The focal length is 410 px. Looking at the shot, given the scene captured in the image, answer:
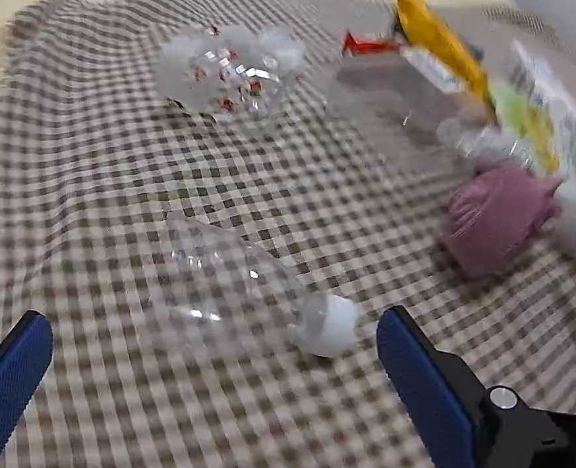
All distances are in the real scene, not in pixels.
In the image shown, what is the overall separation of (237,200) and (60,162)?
4.48 inches

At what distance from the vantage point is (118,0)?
0.364 meters

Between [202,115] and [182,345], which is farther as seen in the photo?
[202,115]

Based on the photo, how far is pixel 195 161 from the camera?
0.817 ft

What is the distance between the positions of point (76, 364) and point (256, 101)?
19.5 centimetres

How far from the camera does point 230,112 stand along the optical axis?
26.8cm

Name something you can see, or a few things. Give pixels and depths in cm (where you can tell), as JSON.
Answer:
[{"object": "white cap", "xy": [327, 325], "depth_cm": 17.8}, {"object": "checked blanket", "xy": [99, 167], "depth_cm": 22.7}, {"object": "crumpled clear wrapper", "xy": [231, 74]}, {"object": "yellow packet", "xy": [442, 41], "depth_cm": 32.1}, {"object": "clear plastic bottle", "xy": [218, 279]}]

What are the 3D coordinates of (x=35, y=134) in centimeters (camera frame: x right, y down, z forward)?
(-16.5, -6.5, 22.5)

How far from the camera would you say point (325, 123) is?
30.8cm

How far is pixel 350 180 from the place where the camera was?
0.886 feet

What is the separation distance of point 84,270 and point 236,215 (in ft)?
0.293

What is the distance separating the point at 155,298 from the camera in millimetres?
183

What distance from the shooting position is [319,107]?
32.3 centimetres

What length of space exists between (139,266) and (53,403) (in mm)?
80

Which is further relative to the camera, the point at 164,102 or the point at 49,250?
the point at 164,102

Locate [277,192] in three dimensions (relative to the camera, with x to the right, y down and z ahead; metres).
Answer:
(-0.007, -0.025, 0.248)

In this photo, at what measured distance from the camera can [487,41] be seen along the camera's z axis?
2.085ft

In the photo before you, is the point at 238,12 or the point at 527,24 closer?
the point at 238,12
